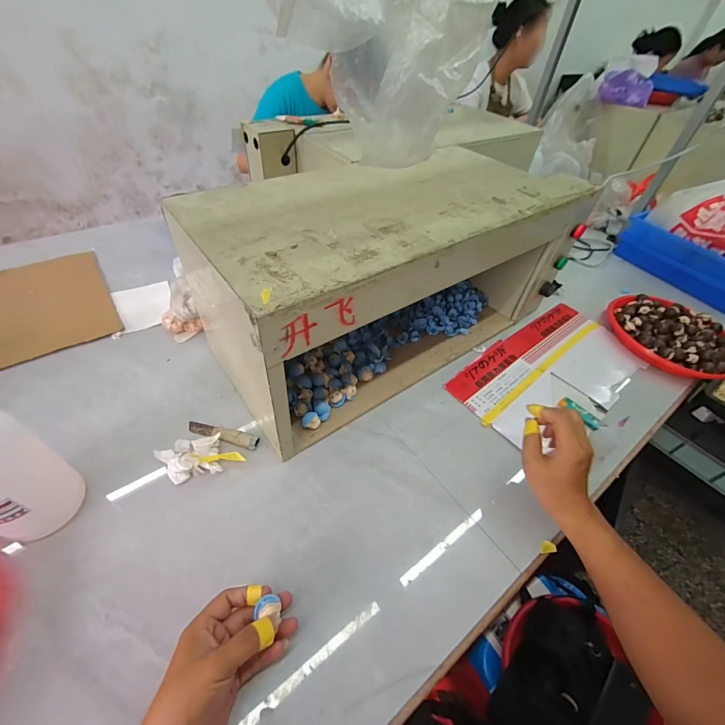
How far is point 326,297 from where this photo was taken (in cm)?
36.1

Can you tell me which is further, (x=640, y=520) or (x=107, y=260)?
(x=640, y=520)

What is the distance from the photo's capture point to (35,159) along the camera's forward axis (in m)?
1.502

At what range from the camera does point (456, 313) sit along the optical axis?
29.31 inches

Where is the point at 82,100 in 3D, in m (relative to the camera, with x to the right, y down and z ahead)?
(-1.183, -1.107, 1.476)

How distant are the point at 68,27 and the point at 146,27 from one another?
28.4cm

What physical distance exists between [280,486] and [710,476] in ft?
4.835

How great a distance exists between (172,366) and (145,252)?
17.34 inches

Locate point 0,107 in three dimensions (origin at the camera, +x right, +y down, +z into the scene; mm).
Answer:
(-1402, -987, 1351)

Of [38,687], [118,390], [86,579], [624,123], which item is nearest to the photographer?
[38,687]

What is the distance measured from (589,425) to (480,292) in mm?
359

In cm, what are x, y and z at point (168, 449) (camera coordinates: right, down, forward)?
(-28.3, 12.7, 51.0)

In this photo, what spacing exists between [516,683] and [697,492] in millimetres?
1163

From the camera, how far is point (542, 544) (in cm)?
46.9

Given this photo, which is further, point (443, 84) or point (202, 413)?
point (202, 413)

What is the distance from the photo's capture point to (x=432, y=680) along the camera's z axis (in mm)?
376

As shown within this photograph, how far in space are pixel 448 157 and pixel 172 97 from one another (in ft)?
5.465

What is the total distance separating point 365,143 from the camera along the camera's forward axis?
32.1 centimetres

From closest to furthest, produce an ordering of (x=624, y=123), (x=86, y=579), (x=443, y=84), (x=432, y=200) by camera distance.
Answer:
(x=443, y=84)
(x=86, y=579)
(x=432, y=200)
(x=624, y=123)

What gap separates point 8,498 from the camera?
0.363 metres

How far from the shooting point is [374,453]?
539 mm

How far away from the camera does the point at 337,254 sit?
1.323ft
